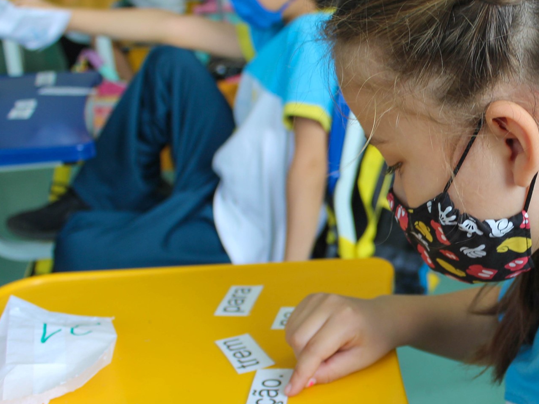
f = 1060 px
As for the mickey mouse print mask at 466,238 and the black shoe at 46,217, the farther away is the black shoe.
